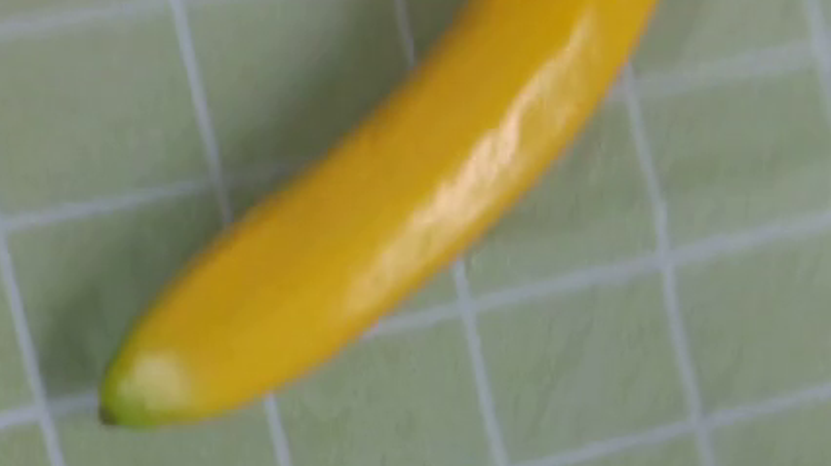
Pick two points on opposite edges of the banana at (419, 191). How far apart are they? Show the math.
Actual size ≈ 3.4 cm
Opposite edges: (353, 131), (474, 240)
Apparent size = √((474 − 353)² + (240 − 131)²) = 163 px
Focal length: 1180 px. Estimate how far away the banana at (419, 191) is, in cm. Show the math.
Distance = focal length × actual size / apparent size = 1180 × 3.4 / 163 = 24.6 cm
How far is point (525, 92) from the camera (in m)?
0.238
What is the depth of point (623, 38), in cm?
24.1
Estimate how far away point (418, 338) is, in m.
0.275
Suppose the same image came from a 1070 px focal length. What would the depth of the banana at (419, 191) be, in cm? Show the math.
Distance = focal length × actual size / apparent size = 1070 × 3.4 / 163 = 22.3 cm
